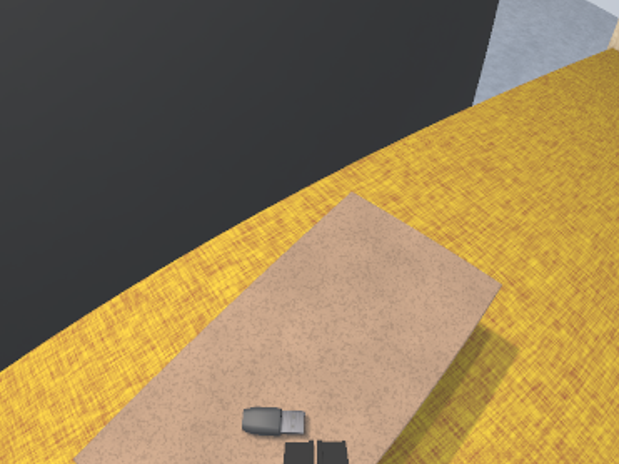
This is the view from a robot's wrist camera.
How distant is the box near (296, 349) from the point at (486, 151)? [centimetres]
approx. 36.0 cm
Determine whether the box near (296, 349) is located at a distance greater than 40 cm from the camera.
no
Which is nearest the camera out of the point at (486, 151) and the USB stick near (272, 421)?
the USB stick near (272, 421)
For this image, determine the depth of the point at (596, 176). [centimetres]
approx. 45.4 cm
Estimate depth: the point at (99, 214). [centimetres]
approx. 67.6 cm
